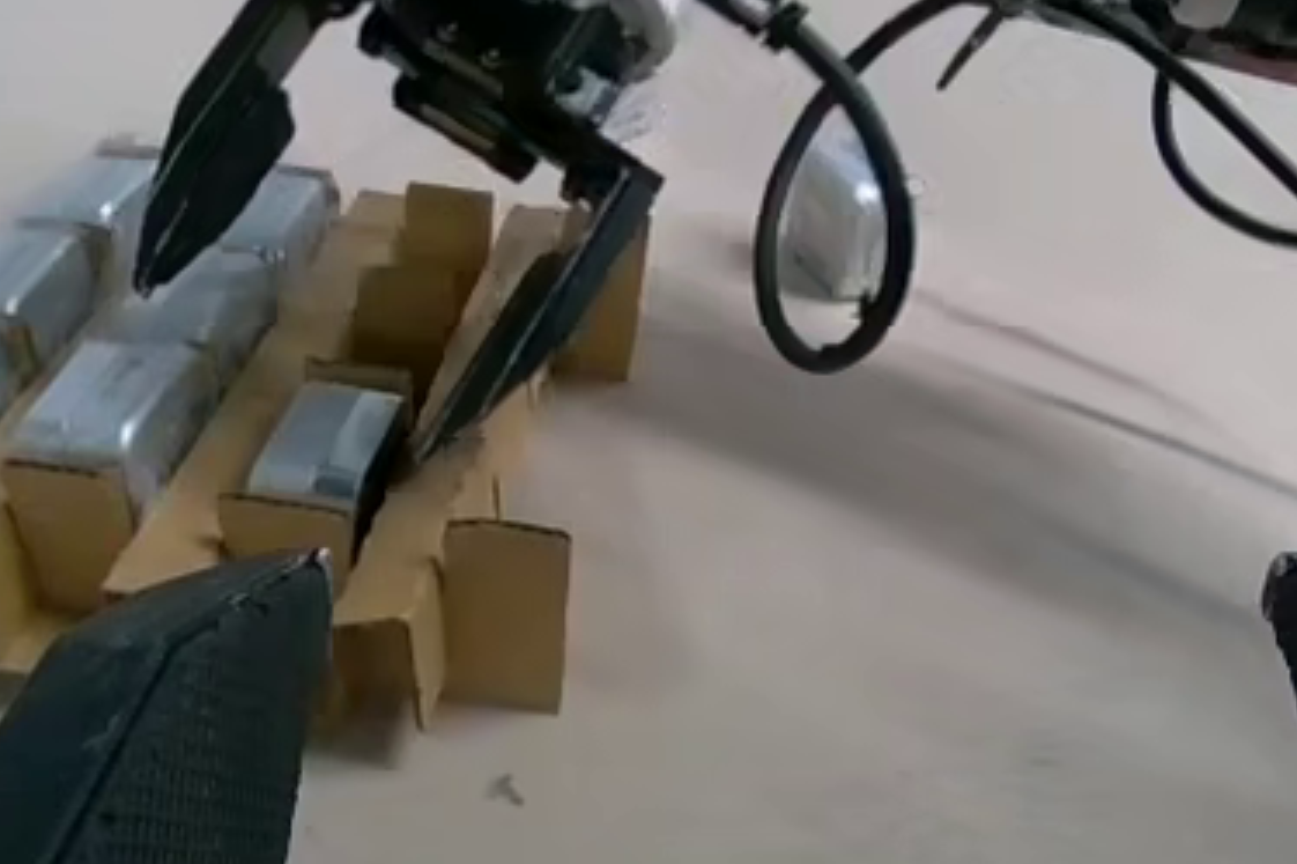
width across the cameras: 1.2 in
the cameras longest dimension: 2.1 in
camera range to the cameras: 11.2 in
